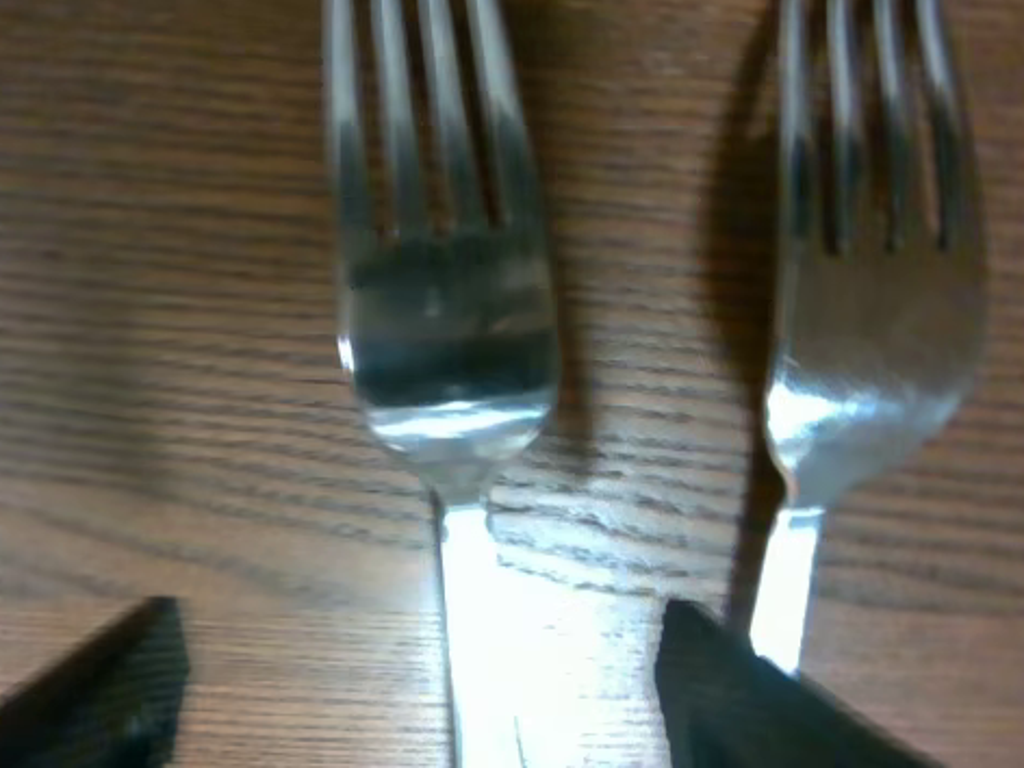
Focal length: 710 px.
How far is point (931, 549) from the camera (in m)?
0.126
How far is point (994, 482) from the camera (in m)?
0.122
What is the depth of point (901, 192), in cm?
9.1
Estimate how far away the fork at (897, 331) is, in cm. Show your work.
True size ~ 2.6 cm
Edge pixels: (776, 325), (981, 336)
Size in the image = sqrt((981 - 776)**2 + (336 - 325)**2) = 205 px
Distance = focal length * true size / size in the image = 710 * 2.6 / 205 = 9.0 cm
